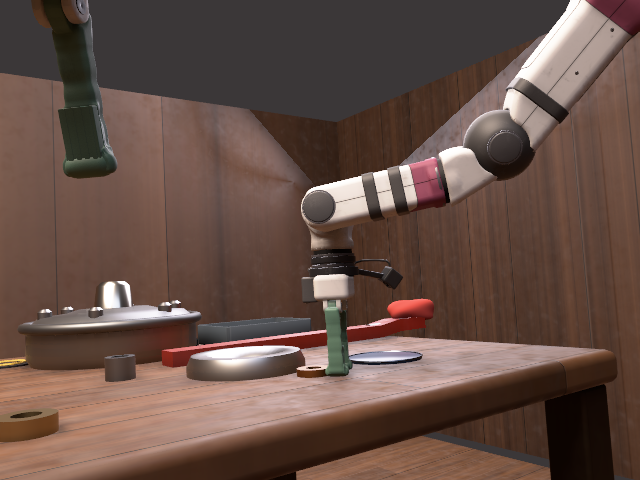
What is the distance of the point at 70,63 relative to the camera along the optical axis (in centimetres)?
32.9

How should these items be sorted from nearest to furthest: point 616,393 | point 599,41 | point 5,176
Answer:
point 599,41
point 616,393
point 5,176

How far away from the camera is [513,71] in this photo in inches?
107.67

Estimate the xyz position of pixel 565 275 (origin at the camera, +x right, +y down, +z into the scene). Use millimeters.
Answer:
(1071, 155, 2524)

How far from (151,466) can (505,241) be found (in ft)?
8.317

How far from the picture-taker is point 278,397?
66.1 centimetres

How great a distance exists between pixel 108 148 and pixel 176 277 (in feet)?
9.318

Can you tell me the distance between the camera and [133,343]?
1.025m

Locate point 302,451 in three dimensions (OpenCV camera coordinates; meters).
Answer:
(-0.016, 0.198, 0.543)

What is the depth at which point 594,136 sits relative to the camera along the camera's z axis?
241.6cm

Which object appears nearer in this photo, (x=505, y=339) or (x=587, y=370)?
(x=587, y=370)

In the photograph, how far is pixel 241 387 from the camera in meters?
0.740

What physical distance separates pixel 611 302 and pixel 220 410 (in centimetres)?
217.9

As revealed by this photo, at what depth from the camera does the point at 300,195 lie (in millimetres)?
3618

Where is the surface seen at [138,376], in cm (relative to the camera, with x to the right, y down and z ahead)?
(-27.9, 20.9, 88.8)

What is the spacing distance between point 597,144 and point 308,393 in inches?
85.27

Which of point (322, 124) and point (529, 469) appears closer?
point (529, 469)

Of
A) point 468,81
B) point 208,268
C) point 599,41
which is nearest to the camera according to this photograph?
point 599,41

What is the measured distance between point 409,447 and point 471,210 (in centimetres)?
123.0

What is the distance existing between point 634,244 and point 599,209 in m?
0.202

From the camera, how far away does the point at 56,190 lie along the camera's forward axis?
2785 mm

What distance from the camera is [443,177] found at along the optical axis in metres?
0.711

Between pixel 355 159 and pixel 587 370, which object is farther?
pixel 355 159
